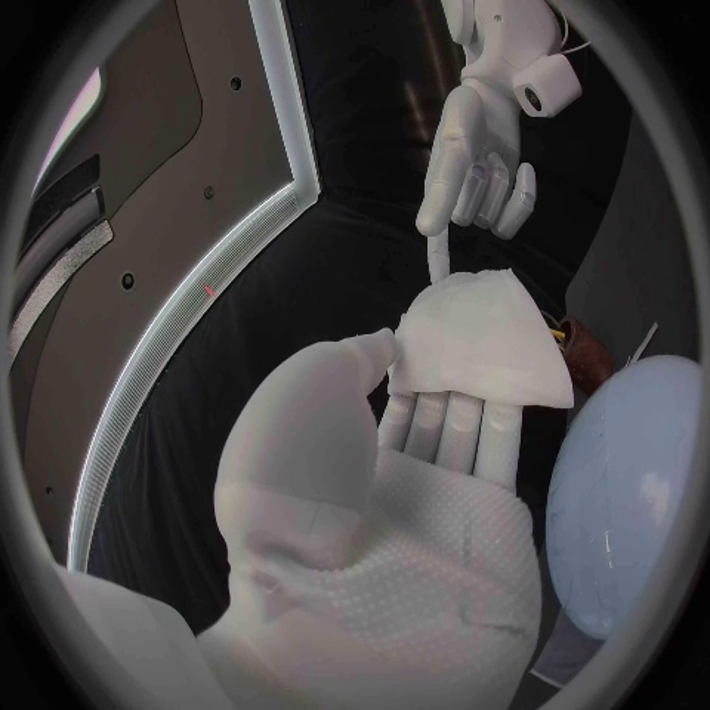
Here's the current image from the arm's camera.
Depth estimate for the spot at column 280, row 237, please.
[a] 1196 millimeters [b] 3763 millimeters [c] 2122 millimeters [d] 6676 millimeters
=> a
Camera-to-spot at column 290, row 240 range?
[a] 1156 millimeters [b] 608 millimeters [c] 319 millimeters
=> a
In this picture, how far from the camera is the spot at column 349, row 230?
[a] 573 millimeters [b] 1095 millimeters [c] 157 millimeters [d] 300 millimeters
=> b
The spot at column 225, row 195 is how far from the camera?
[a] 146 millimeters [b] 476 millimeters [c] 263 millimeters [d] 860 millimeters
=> d
